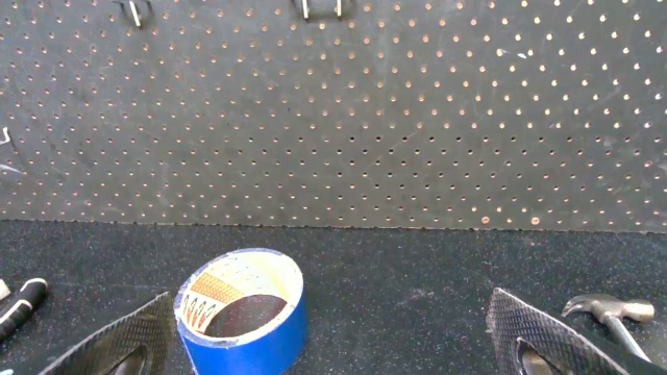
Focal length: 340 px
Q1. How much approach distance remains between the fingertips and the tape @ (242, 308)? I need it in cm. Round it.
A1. 13 centimeters

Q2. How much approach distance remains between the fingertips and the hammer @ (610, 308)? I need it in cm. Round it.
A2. 12 centimeters

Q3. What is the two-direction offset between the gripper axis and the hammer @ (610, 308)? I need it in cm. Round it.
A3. 21 centimeters right, then 13 centimeters down

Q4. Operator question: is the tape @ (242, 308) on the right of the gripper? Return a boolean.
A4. false

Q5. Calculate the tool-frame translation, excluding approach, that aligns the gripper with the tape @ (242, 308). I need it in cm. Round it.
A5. 8 centimeters left, then 15 centimeters down

